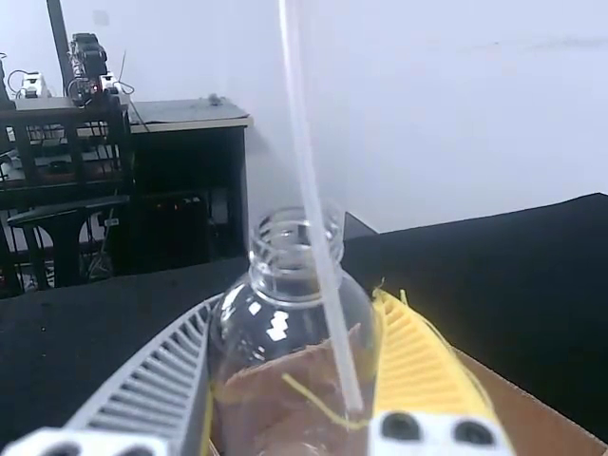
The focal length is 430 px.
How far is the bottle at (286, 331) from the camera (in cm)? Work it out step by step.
Actual size: about 4.1 cm
Opposite edges: (210, 332), (375, 331)
Size in pixels = sqrt((375 - 210)^2 + (332 - 331)^2) = 165 px
Depth = focal length * actual size / size in pixels = 430 * 4.1 / 165 = 10.7 cm
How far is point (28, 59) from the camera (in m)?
1.584
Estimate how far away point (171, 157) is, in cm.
157.9
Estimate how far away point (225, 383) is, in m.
0.102
